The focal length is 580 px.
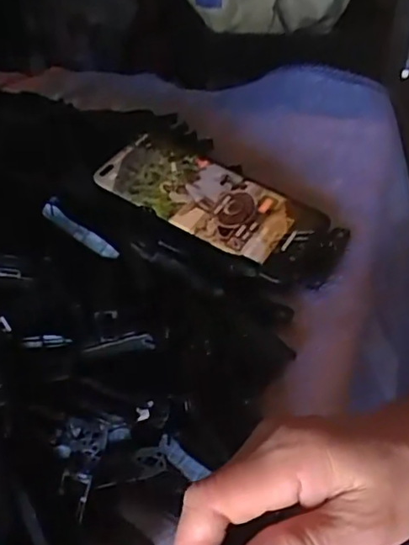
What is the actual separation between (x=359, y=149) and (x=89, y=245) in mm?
270

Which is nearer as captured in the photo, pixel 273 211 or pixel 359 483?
pixel 359 483

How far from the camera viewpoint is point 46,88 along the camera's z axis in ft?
2.191

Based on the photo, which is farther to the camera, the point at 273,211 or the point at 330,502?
the point at 273,211

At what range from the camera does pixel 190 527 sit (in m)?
0.190

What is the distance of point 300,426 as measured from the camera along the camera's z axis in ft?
0.679

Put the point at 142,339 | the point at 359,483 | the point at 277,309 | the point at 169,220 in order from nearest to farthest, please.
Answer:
the point at 359,483
the point at 142,339
the point at 277,309
the point at 169,220

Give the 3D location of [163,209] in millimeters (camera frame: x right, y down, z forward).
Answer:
(-28, -42, 415)

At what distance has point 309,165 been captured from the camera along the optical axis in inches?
19.44

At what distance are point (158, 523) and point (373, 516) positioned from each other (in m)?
0.127

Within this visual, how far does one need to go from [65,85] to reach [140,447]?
1.489ft

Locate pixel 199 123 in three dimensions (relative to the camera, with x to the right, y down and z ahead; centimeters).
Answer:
(-0.4, -12.7, 53.2)

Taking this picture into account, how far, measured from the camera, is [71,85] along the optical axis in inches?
24.87

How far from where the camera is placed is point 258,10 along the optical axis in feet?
3.787

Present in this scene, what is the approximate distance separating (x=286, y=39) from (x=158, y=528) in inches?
43.72

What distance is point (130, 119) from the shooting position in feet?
1.766

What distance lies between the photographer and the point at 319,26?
4.060 ft

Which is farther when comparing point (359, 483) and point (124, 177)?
point (124, 177)

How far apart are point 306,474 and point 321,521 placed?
17mm

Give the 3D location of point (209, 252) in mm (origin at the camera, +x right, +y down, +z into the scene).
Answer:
(3, -12, 387)

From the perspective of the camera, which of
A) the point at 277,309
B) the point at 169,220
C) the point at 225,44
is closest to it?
the point at 277,309

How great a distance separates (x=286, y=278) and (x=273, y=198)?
76 mm

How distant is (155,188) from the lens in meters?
0.428
